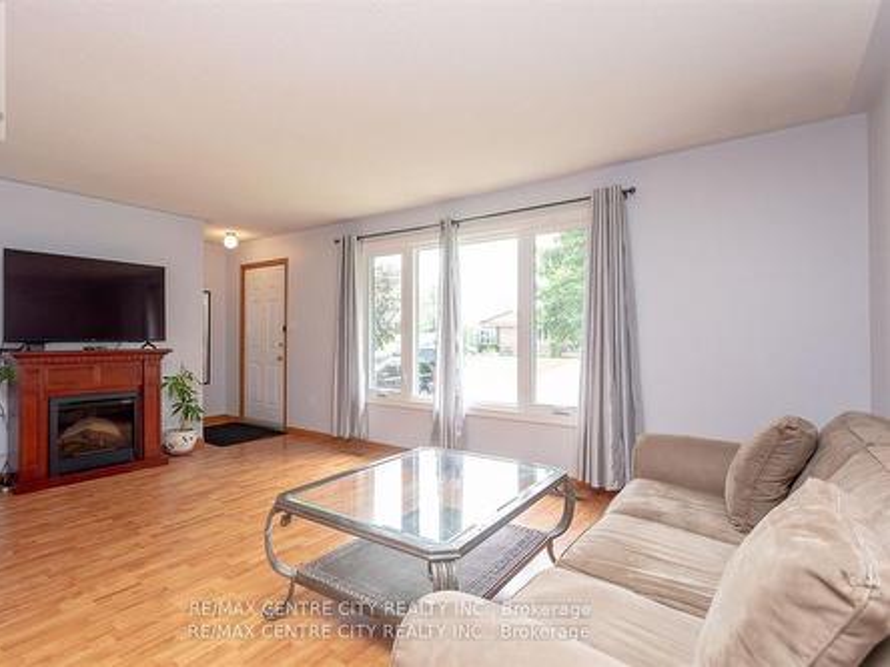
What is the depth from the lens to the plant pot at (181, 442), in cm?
459.0
